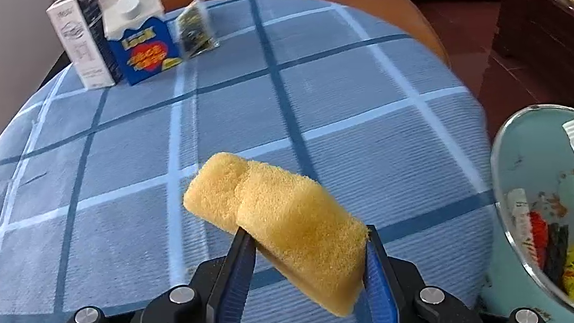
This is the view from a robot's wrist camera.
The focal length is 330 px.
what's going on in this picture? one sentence a black gripper is holding a soft yellow spongy object above a table with a blue checked cloth, with a few small packages at the back and a bin-like container on the right.
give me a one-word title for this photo grasp
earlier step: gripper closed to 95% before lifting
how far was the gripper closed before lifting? 95% closed
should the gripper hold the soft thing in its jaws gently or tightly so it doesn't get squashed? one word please gently
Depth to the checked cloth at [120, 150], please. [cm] 27.9
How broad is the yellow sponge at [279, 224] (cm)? 3.1
